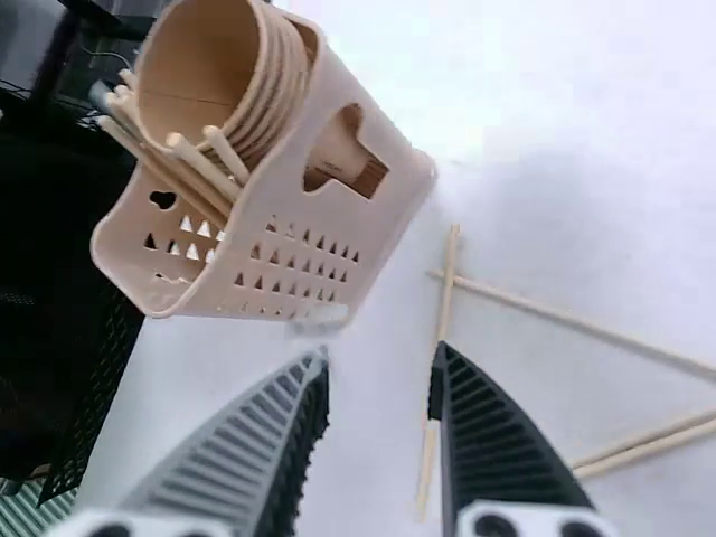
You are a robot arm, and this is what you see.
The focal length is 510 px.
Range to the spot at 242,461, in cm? 8.9 cm from the camera.
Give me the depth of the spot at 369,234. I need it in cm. Estimated at 30.8 cm.
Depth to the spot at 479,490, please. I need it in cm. Estimated at 8.2 cm.
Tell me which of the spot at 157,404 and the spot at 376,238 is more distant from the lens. The spot at 157,404, by depth.
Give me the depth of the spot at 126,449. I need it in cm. Around 42.9 cm.
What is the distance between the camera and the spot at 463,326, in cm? 30.5 cm from the camera.
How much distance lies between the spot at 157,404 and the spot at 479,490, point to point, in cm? That's roughly 38.6 cm.
